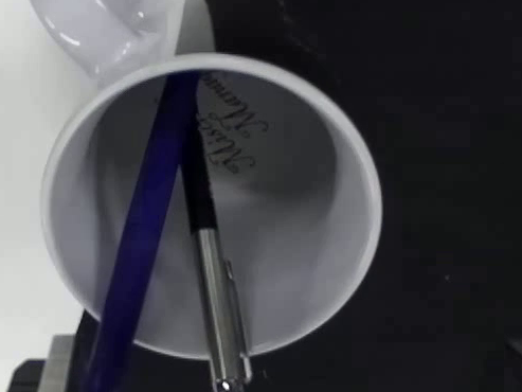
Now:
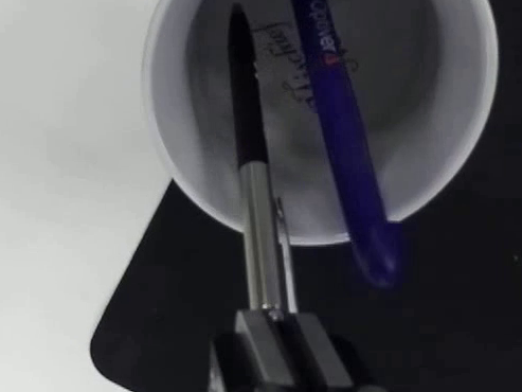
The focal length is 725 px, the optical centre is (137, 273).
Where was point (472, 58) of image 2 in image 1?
[355, 182]
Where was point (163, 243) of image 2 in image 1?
hidden
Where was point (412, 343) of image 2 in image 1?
[357, 365]
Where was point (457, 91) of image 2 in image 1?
[349, 199]
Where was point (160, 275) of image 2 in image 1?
hidden
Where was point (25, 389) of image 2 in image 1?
out of view
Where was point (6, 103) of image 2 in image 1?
out of view
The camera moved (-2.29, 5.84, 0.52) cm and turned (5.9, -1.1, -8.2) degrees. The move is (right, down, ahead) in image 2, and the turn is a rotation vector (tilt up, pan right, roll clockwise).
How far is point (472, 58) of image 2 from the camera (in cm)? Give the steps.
Match in image 1: (355, 182)
Lens distortion: small
Corrected for the turn = (355, 182) rotated by (-5.9, 1.1, 8.2) degrees = (374, 290)
Shift in y = 290 − 58 = 232 px
Pixels from centre = 290 − 273 = 17 px
Depth = (focal length × move down − pixels from centre × move ahead) / shift = (725 × 5.84 − 17 × 0.52) / 232 = (4234 − 8.84) / 232 = 4225.16 / 232 = 18.2 cm
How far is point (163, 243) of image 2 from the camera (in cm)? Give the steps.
Match in image 1: hidden, so can't triangulate
Estimated depth ≈ 32.0 cm
